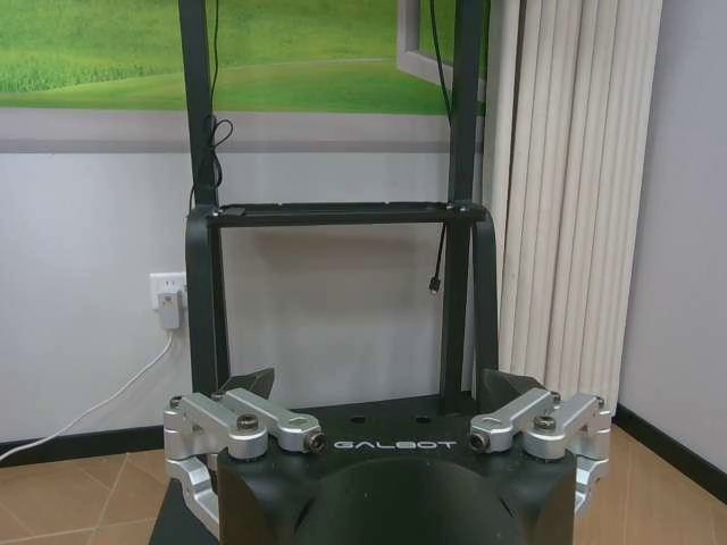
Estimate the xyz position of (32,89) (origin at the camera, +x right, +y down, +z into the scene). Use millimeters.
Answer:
(-619, -357, 836)

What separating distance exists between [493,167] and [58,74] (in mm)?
889

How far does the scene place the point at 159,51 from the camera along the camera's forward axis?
86.4cm

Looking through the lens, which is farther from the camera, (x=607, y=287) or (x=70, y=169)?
(x=607, y=287)

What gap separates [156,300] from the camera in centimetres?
97.1

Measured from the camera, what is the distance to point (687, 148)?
3.007 feet

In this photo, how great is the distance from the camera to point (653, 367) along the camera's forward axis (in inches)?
40.88

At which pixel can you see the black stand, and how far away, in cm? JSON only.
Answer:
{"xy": [342, 217], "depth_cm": 73.4}

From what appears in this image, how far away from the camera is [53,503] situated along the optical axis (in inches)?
34.84

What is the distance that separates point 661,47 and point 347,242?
0.812 meters

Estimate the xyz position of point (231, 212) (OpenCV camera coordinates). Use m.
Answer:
(-0.210, -0.105, 0.741)

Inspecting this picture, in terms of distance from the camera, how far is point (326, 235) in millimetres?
1025

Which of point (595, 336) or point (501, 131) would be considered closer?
point (501, 131)

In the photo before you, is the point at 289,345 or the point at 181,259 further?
the point at 289,345

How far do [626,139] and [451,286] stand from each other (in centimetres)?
50.5

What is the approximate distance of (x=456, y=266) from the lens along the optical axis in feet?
3.134

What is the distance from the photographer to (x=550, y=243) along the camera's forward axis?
3.240ft

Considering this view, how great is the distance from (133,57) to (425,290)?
0.806m
